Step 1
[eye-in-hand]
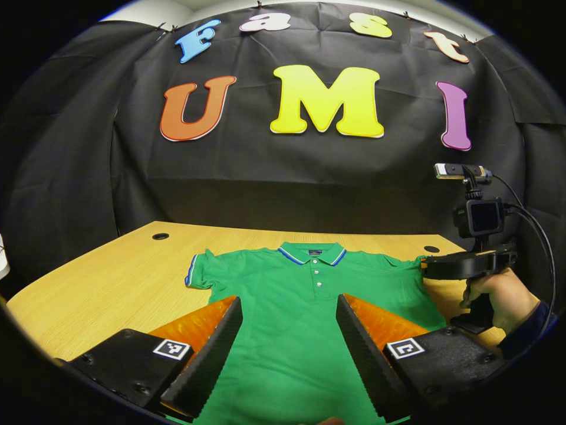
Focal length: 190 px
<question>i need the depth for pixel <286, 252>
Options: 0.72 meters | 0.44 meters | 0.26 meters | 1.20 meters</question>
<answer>0.44 meters</answer>
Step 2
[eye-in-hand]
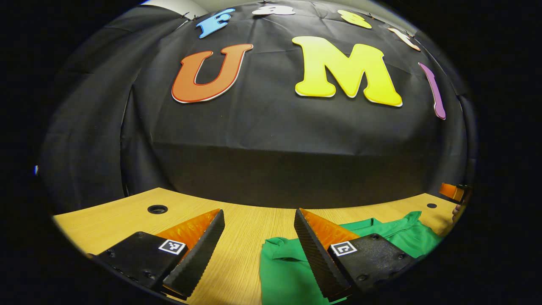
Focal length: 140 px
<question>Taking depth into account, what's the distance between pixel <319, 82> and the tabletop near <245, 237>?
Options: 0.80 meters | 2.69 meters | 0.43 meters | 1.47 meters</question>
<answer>0.43 meters</answer>
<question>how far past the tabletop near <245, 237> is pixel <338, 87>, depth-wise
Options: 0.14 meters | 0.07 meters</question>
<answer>0.07 meters</answer>
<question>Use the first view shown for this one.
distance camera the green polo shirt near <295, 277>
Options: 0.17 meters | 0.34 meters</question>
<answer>0.34 meters</answer>
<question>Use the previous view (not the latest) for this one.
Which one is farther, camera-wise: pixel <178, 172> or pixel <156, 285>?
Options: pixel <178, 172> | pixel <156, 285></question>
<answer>pixel <178, 172></answer>
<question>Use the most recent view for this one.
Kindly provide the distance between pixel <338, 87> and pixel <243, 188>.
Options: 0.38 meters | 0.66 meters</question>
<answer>0.38 meters</answer>
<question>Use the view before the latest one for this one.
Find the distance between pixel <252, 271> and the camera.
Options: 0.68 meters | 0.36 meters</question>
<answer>0.36 meters</answer>
